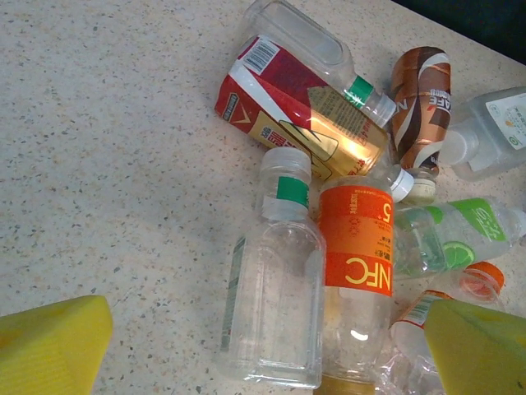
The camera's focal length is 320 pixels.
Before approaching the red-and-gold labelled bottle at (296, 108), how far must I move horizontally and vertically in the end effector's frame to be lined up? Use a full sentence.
To line the gripper up with the red-and-gold labelled bottle at (296, 108) in its own frame, it should move 0.8 in to the right and 0.9 in up.
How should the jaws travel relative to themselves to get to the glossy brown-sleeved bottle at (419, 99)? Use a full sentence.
I can touch the glossy brown-sleeved bottle at (419, 99) with my fingertips by moving 5.9 in to the right, 0.6 in up and 10.2 in forward.
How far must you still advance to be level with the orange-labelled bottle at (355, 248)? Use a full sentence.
Ignoring sideways offset, the orange-labelled bottle at (355, 248) is ahead of the fingertips along the tool axis by 4.5 in.
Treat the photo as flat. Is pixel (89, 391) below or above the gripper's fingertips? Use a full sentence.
Pixel (89, 391) appears below the gripper's fingertips in the photo.
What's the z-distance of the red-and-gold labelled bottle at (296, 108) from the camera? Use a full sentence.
The red-and-gold labelled bottle at (296, 108) lies at roughly 9.6 in from the camera.
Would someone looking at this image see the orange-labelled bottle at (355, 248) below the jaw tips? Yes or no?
No.
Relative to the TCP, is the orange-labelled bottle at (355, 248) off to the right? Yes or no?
yes
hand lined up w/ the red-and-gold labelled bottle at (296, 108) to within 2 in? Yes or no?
yes
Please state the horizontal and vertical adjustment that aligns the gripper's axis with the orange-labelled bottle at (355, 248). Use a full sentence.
To center the orange-labelled bottle at (355, 248) on the tool axis, the gripper moves 2.4 in to the right and 2.3 in down.
